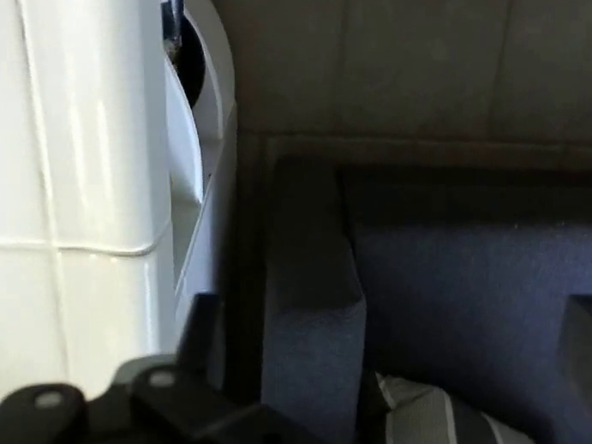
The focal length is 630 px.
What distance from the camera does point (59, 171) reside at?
0.324m

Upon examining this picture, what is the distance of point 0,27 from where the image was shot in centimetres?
29.7

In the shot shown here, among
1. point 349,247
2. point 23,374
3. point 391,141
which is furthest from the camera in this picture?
point 391,141

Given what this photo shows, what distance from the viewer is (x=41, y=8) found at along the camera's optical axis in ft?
0.963

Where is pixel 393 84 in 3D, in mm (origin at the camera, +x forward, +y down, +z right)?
(1232, -264, 186)

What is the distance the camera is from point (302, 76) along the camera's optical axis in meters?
1.230

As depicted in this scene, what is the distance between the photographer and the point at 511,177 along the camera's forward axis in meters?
1.100

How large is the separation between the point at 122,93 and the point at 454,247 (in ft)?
2.216

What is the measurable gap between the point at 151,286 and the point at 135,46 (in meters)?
0.132

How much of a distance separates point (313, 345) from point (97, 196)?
471 mm

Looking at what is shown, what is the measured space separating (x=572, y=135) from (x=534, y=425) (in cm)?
57.8

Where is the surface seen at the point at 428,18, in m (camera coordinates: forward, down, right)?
(1.181, -0.372, 0.242)

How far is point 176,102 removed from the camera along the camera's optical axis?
640 millimetres

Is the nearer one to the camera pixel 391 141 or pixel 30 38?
pixel 30 38

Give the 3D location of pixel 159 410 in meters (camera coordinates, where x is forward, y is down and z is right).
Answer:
(0.104, 0.032, -0.023)

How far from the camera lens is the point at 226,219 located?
1046 millimetres

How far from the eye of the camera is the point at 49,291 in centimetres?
35.0

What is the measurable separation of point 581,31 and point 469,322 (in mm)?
615

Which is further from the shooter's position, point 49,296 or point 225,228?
point 225,228

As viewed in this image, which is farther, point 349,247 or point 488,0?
point 488,0

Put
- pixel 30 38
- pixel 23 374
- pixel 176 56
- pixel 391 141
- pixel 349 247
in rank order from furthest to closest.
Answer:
pixel 391 141 → pixel 349 247 → pixel 176 56 → pixel 23 374 → pixel 30 38

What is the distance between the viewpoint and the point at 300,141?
128.3 centimetres

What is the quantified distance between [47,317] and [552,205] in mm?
797
